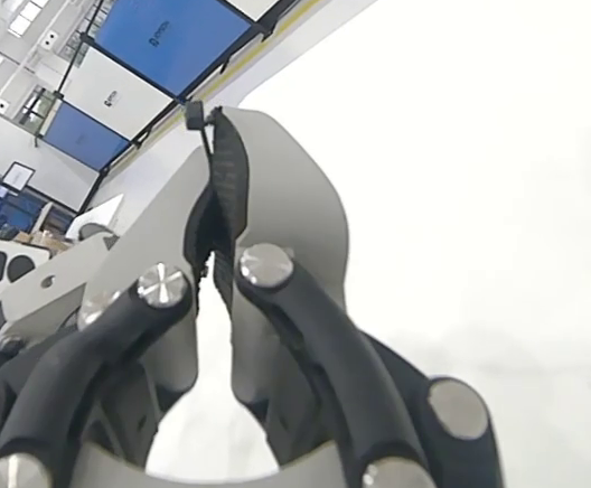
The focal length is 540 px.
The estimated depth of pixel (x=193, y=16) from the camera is 288 centimeters.
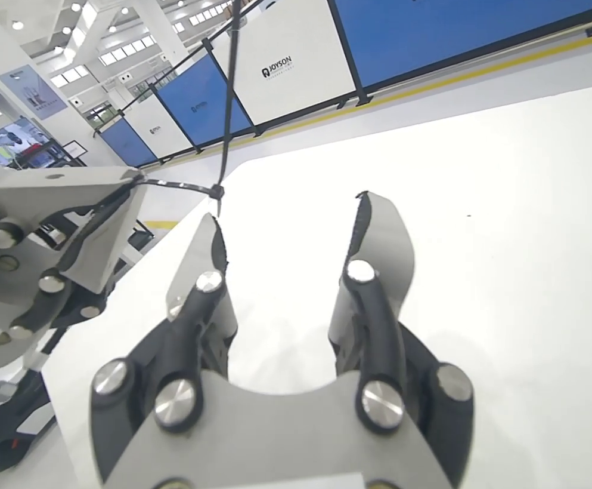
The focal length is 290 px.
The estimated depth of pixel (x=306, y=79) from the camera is 218 centimeters.
